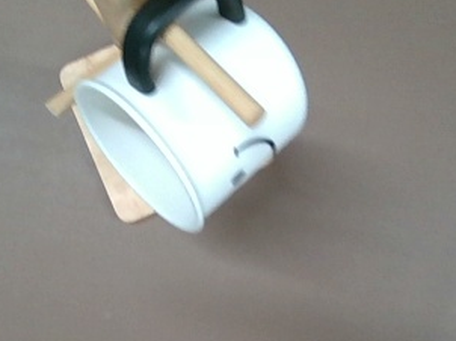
- viewer distance to the mug at column 178, row 147: 264 mm
- the mug at column 178, row 147 width: 117 mm
